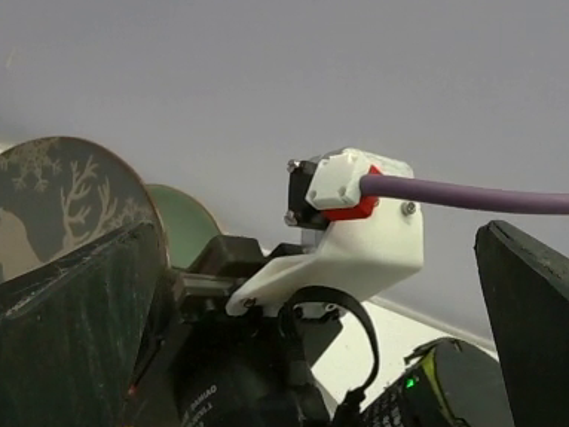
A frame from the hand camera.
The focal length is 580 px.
Q1. Looking at this photo, what's the depth of the spot at (311, 217)? Give it in cm. A rough figure will do. Answer in JSON.
A1. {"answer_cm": 20}

Q2. How far back from the lens is the spot at (462, 78)? Give it in cm. A rough figure will do. Answer in JSON.
A2. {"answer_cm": 74}

Q3. What's the distance from my viewpoint to the spot at (372, 87)? Give it in cm. A rough figure will do. Answer in JSON.
A3. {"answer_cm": 75}

Q4. If I drew a straight line from the spot at (462, 78) to the spot at (147, 55), how long would it be? Give it in cm. A rough figure will do. Answer in JSON.
A4. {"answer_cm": 41}

